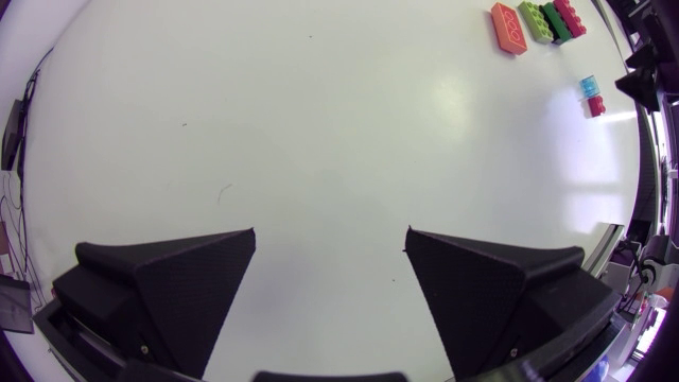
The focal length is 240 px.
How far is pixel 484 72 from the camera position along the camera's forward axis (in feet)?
0.648

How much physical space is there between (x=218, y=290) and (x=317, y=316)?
0.150 meters

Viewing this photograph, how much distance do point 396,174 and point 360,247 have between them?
6.8 cm

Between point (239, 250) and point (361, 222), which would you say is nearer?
point (239, 250)

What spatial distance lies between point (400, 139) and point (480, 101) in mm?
98

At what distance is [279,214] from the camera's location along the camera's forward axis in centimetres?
19.5

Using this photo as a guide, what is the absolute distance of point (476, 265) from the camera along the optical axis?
57mm

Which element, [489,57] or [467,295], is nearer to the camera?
[467,295]

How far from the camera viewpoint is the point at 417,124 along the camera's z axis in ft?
0.644

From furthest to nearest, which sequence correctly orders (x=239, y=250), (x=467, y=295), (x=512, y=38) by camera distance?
1. (x=512, y=38)
2. (x=239, y=250)
3. (x=467, y=295)

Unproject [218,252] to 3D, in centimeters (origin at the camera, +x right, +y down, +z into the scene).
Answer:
(-3.9, 2.8, 7.6)

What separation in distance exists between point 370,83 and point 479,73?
120 millimetres

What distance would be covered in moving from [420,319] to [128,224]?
1.058ft

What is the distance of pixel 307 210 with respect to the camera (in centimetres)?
19.5

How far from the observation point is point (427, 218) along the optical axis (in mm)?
193

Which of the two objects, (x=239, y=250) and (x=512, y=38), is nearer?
(x=239, y=250)

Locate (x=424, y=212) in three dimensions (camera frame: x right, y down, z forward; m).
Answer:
(0.083, 0.034, 0.193)

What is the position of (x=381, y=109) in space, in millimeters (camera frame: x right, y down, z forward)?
(45, -53, 197)

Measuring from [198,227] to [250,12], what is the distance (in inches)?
8.73

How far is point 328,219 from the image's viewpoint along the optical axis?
7.64 inches

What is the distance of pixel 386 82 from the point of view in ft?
0.649

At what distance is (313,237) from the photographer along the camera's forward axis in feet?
0.635

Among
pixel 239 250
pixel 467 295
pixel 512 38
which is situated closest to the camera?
pixel 467 295
